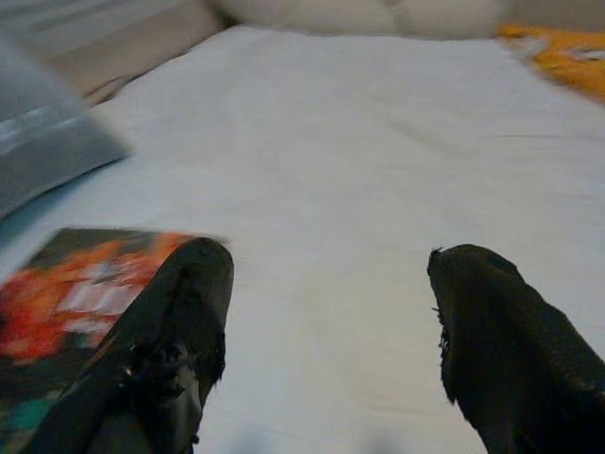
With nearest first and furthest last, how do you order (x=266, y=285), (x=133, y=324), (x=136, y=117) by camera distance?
(x=133, y=324)
(x=266, y=285)
(x=136, y=117)

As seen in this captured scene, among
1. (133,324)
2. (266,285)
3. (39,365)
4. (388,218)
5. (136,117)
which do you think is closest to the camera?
(133,324)

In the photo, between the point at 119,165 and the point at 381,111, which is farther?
the point at 381,111

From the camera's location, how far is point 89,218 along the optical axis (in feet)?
1.14

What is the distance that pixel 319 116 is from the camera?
0.55m

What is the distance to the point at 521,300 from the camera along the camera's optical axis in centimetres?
7.0

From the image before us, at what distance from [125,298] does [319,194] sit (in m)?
0.21

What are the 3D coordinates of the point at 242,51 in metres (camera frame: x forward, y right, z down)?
(0.807, -0.125, -0.364)

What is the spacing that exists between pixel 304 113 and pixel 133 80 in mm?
320

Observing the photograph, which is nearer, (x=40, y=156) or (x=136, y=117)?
(x=40, y=156)

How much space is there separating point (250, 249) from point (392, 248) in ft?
0.41

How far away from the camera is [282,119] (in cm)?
53.5

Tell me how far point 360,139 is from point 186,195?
238mm

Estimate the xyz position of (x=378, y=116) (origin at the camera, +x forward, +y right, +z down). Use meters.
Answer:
(0.554, 0.112, -0.155)

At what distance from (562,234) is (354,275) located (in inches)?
8.44

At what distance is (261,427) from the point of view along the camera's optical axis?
0.21m

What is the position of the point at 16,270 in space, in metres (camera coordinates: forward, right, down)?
(0.285, -0.213, 0.036)

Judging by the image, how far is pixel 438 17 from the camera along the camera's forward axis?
91.8 cm

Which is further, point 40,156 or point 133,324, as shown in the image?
point 40,156

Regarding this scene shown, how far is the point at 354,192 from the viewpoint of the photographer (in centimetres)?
40.1

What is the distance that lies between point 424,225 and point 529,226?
0.10 metres

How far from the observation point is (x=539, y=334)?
0.206ft

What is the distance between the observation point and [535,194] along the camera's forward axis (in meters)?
0.41
